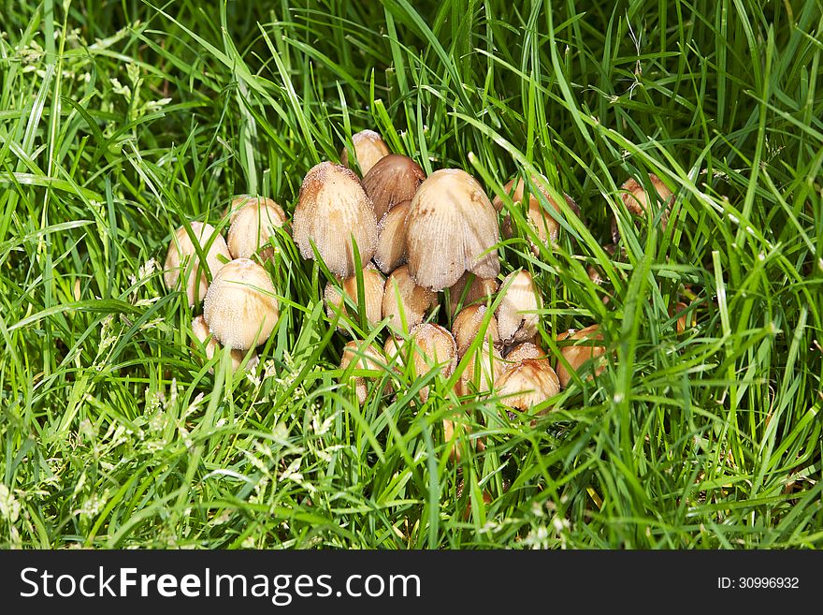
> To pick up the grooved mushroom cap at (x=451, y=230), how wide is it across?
1.1 inches
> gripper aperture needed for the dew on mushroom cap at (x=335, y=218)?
1.0 inches
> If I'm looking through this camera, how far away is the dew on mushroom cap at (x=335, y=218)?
14.4 inches
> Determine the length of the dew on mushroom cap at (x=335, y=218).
1.4 inches
